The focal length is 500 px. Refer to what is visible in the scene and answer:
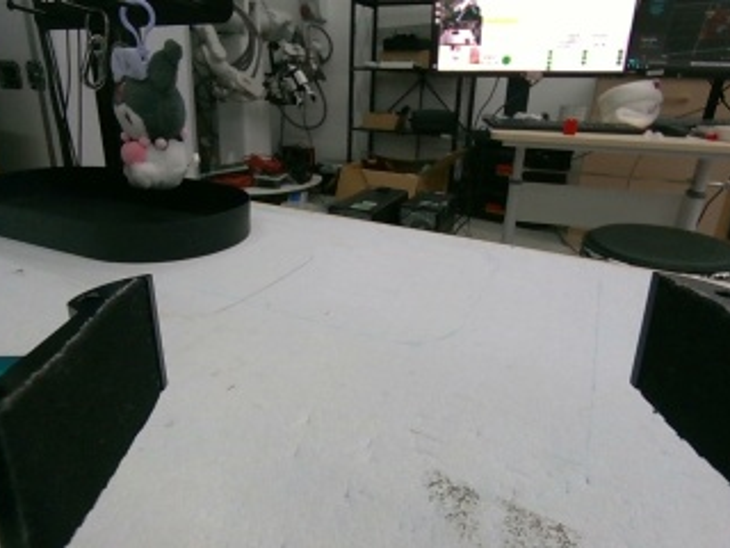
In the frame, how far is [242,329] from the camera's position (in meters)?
0.275

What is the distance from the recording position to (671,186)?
6.942 ft

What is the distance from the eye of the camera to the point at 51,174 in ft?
1.745

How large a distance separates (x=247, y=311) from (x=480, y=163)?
2.670m

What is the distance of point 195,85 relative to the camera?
2796 mm

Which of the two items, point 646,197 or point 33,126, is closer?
point 646,197

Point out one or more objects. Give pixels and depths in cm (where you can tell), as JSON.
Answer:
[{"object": "black oval tray", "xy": [87, 215]}, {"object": "small black-and-white plush toy", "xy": [151, 126], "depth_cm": 41.8}]

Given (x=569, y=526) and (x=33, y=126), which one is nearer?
(x=569, y=526)

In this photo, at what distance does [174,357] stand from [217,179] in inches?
111.23

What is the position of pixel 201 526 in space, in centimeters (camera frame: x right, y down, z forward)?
(-5.2, 8.0, 15.5)

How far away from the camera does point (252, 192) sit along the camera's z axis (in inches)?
111.91

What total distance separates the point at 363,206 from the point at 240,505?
1.587m

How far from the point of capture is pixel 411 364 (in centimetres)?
24.9

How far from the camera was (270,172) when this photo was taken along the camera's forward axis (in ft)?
9.937

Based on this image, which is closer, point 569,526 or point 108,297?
point 108,297

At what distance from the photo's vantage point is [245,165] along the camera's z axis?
309.5cm

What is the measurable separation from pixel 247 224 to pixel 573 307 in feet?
0.860

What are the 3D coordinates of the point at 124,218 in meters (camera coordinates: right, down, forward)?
(-0.233, -0.054, 0.468)
